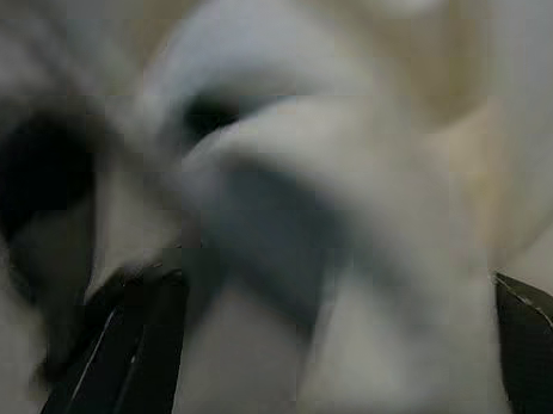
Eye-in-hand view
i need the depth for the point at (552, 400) Roughly 0.078m.
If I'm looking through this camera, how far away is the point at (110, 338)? Roughly 0.081m.
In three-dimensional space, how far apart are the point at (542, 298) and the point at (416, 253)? Roughly 0.027m.
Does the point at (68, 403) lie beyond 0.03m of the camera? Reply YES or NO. YES.
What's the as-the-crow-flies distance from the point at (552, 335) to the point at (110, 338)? Roughly 0.075m.
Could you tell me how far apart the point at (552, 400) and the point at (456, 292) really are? Roughly 0.023m.
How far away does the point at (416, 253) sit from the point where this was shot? Roughly 0.082m.
